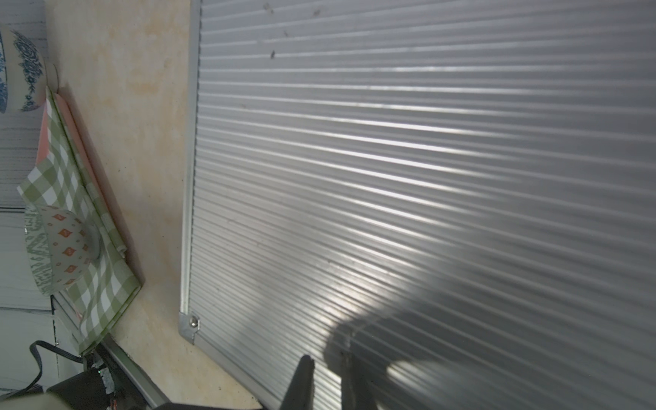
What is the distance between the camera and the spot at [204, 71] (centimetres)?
Estimated at 12.3 centimetres.

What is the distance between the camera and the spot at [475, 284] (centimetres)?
Estimated at 6.3 centimetres.

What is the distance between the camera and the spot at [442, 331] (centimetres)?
Estimated at 6.8 centimetres.

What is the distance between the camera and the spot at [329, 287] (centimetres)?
Estimated at 8.9 centimetres.

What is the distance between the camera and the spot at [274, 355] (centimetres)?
Estimated at 11.0 centimetres.

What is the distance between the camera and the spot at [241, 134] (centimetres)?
Estimated at 10.6 centimetres.

